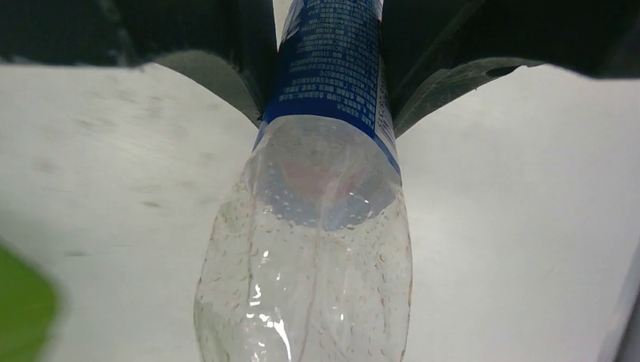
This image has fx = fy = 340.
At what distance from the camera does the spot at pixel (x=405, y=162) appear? 0.29 m
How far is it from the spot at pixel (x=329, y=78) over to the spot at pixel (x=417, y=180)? 0.21 m
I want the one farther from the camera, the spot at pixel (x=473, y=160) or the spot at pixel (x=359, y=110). the spot at pixel (x=473, y=160)
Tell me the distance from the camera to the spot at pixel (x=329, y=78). 0.09 m
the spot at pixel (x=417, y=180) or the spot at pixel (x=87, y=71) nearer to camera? the spot at pixel (x=417, y=180)
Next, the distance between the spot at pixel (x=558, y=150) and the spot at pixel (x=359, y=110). 0.26 m
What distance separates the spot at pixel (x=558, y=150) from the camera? 0.27 m
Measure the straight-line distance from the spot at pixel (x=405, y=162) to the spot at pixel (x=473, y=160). 0.06 m
